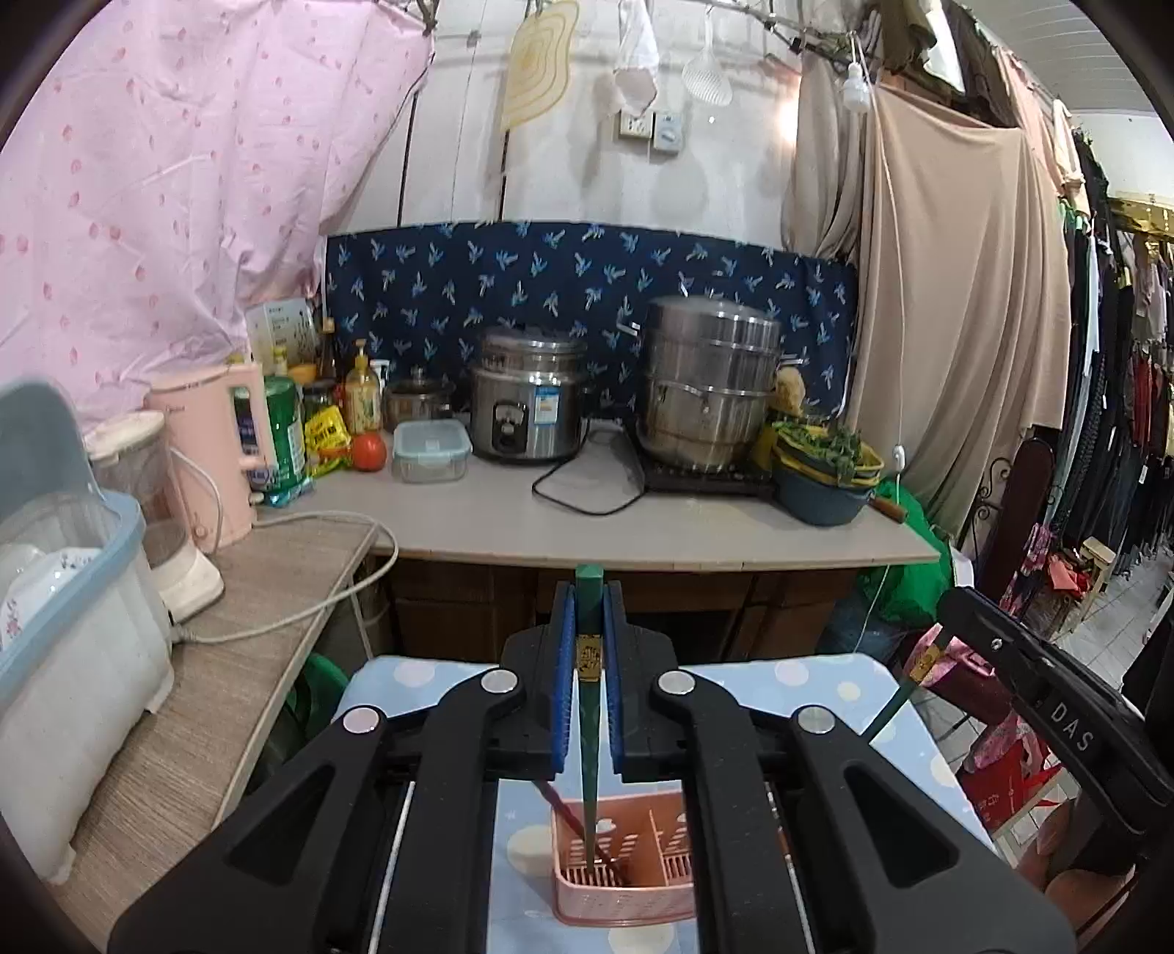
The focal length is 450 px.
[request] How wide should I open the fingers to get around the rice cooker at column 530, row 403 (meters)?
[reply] 0.217
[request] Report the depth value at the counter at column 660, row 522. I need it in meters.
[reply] 0.759
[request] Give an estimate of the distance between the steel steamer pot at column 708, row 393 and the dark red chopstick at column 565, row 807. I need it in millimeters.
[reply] 700
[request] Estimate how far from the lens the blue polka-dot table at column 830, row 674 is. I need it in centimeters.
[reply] 47.7
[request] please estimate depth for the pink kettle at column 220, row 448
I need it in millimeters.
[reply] 463
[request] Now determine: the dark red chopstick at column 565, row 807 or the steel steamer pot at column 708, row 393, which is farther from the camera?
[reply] steel steamer pot
